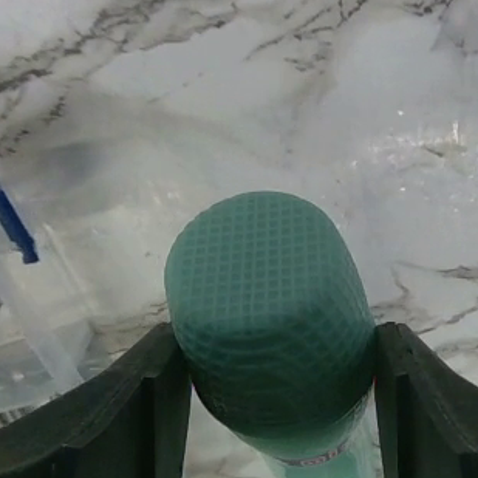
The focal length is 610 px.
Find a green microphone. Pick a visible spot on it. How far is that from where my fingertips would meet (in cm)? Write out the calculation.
Where the fingertips would meet: pixel (285, 337), depth ≈ 14.9 cm
Green microphone: pixel (273, 327), depth ≈ 11.4 cm
Forward = object depth − fingertip depth = 11.4 − 14.9 = -3.5 cm
Right of the fingertips ≈ -0.1 cm
Down from the fingertips ≈ -0.6 cm
Total distance = √(forward² + right² + down²) = √((-3.5)² + (-0.1)² + (-0.6)²) = 3.6 cm
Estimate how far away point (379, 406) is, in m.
0.142
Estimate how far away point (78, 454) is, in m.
0.071
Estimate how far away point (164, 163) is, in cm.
21.3
